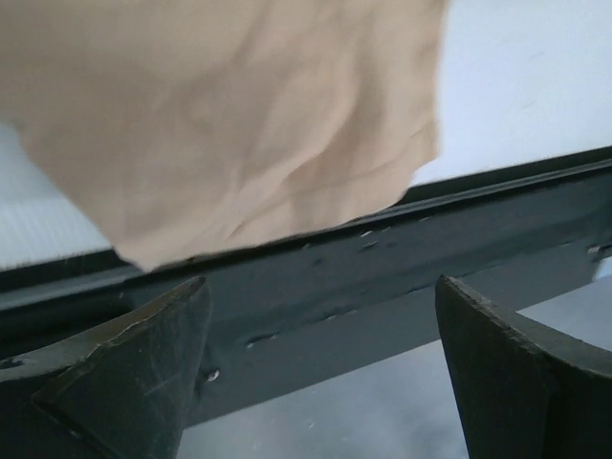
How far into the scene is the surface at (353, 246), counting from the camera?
26.5 cm
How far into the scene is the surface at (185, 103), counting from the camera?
18.3 cm
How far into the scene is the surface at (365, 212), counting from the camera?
24.7 cm
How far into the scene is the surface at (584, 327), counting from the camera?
47.2 cm
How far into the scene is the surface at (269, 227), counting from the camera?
23.2 cm
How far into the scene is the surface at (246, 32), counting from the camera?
17.7 cm
